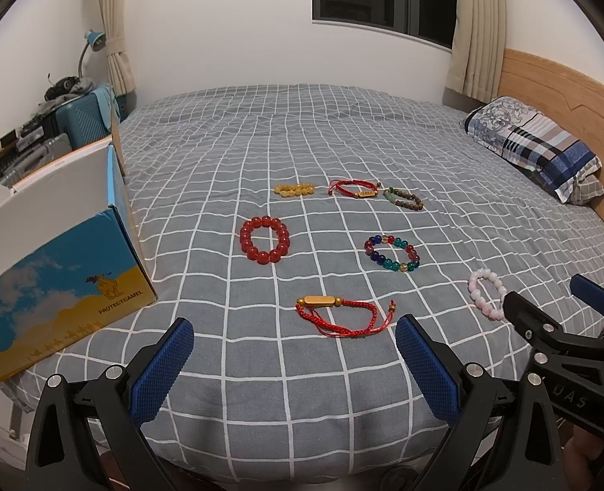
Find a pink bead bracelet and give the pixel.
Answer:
(487, 293)

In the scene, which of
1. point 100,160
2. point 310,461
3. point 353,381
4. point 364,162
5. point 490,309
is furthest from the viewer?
point 364,162

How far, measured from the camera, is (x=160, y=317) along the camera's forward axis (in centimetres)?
19.8

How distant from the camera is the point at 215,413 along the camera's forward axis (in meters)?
0.15

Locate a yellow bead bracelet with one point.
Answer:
(295,189)

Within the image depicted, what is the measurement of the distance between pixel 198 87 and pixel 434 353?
137.2cm

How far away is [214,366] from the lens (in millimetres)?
173

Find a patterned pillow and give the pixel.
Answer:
(535, 146)

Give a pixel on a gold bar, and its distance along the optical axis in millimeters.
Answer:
(338,315), 221 millimeters

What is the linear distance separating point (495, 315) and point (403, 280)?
12.0 cm

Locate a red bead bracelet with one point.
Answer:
[264, 239]

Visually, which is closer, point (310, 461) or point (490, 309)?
point (310, 461)

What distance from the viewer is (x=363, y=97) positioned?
0.95 m

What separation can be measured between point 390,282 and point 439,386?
0.20 meters

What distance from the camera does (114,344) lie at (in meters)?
0.17

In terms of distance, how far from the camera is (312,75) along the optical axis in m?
1.03

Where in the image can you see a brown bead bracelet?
(403,199)

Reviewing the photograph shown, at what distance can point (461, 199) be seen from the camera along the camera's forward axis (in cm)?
40.7

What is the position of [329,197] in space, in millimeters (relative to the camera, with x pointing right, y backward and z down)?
(41, -368, -72)

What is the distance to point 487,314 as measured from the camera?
20.8 cm

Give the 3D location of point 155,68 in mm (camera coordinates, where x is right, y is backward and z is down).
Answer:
(-743, -877, -922)

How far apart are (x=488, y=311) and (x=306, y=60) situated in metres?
1.25

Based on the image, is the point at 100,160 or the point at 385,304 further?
the point at 100,160
